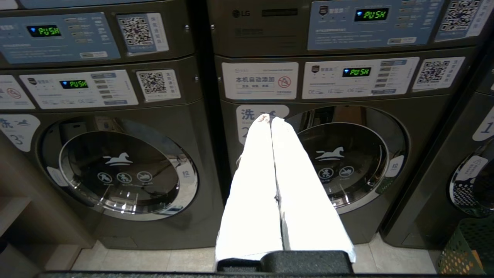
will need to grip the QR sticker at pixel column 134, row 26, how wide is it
around 63 millimetres

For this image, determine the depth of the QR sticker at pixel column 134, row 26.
around 573 millimetres

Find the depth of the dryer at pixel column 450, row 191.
around 928 millimetres

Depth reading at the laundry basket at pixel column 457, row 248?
around 992 millimetres

